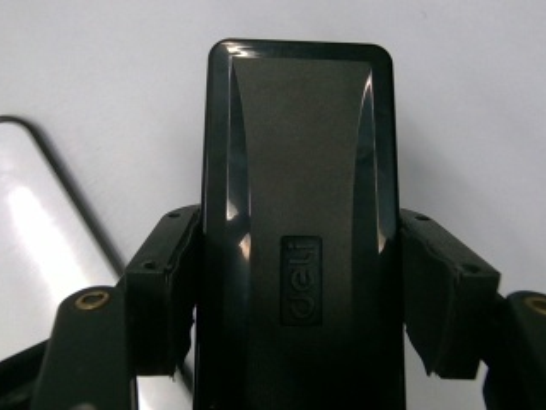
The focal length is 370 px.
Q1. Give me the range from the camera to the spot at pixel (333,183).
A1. 8.1 cm

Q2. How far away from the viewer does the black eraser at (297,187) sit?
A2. 8.0 cm

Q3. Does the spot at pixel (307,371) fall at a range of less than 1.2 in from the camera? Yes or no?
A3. no

